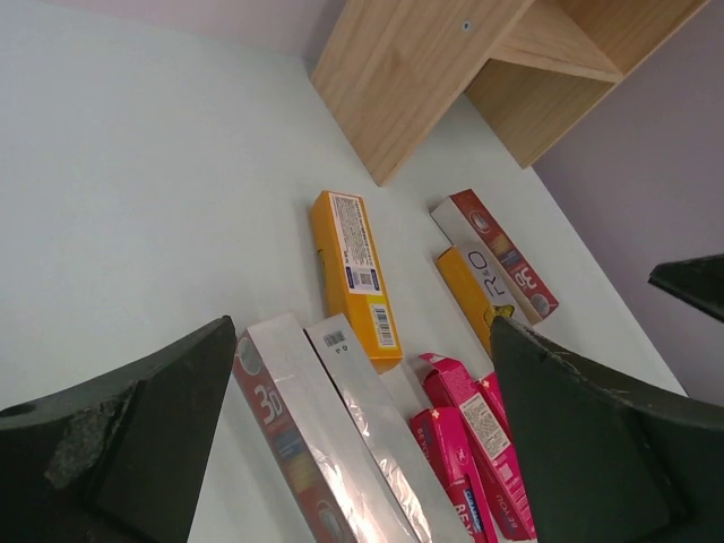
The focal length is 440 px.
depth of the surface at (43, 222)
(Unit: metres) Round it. 0.34 m
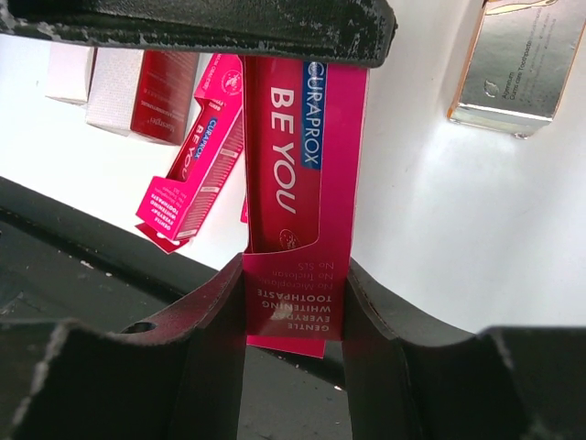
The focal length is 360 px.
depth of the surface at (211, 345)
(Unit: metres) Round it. 0.08 m
